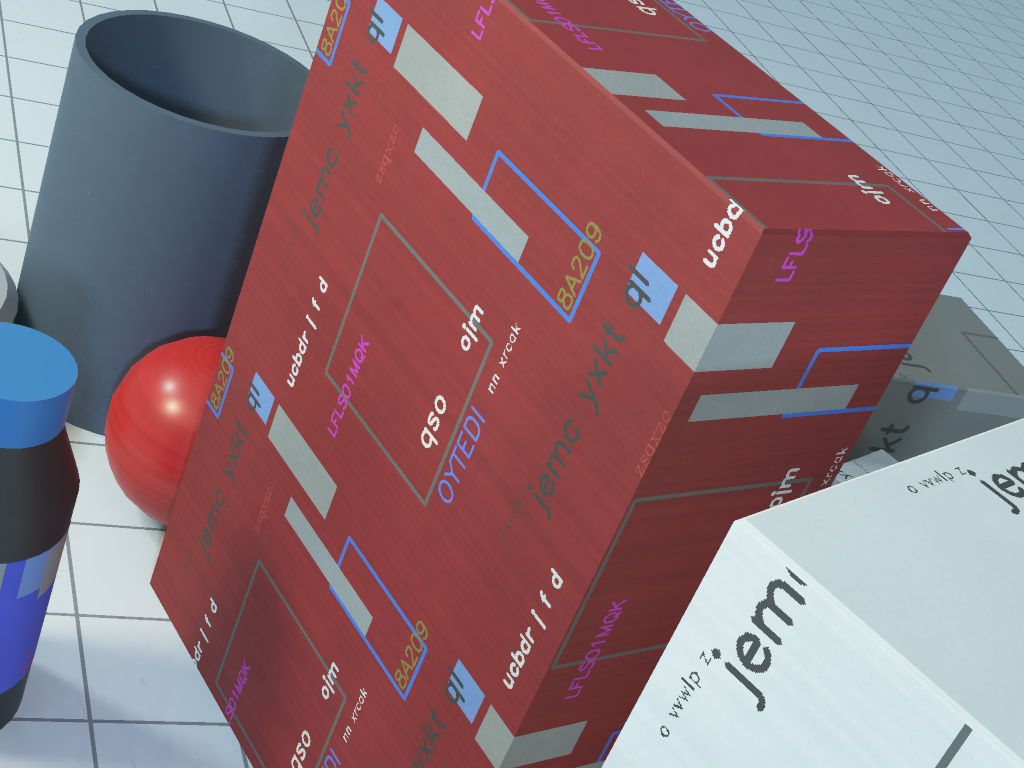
[request] Depth check: which is nearer the camera, the mug at 152,191 or point 777,405?
[reply] point 777,405
[request] Say the depth of point 106,196.
[reply] 47.6 cm
[request] Tell me the distance from the viewpoint to point 927,659.
[reply] 18.8 cm
[request] ok so point 584,219 and point 253,680, which one is further away from the camera in this shot
[reply] point 253,680
